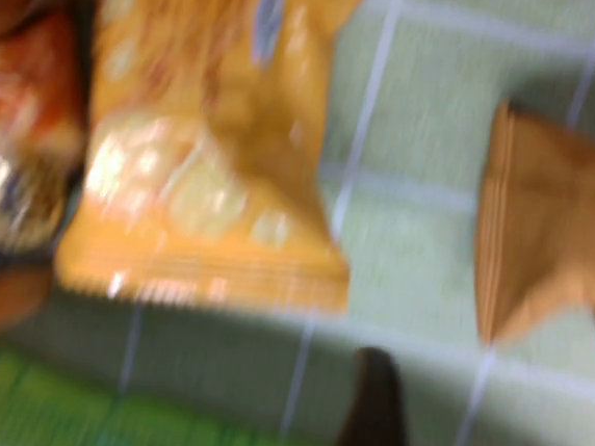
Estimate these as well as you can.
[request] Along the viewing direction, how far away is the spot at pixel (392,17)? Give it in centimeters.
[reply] 17.4
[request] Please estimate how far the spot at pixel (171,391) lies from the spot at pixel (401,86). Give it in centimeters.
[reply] 11.7
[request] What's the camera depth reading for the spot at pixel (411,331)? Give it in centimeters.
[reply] 19.5
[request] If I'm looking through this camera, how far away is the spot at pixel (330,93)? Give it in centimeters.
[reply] 17.6
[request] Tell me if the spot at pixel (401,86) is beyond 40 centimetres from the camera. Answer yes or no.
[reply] no
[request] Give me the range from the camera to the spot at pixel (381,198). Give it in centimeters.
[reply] 18.6
